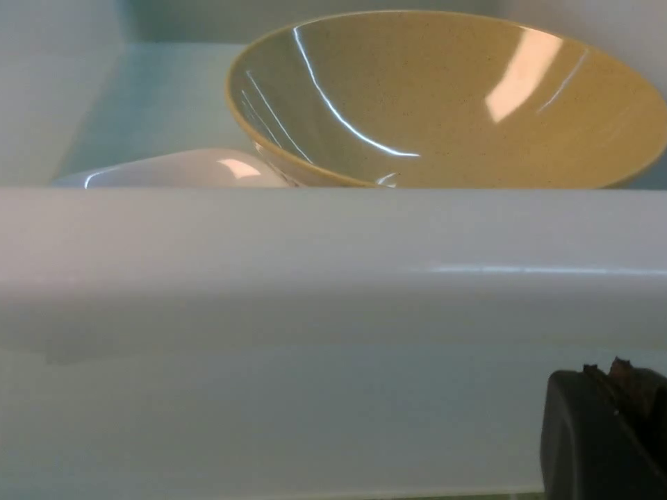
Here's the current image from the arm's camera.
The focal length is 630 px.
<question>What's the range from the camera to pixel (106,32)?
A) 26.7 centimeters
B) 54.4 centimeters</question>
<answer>B)</answer>
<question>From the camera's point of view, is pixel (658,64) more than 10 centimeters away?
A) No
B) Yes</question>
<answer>B)</answer>
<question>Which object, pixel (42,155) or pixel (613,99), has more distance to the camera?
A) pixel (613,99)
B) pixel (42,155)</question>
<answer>B)</answer>
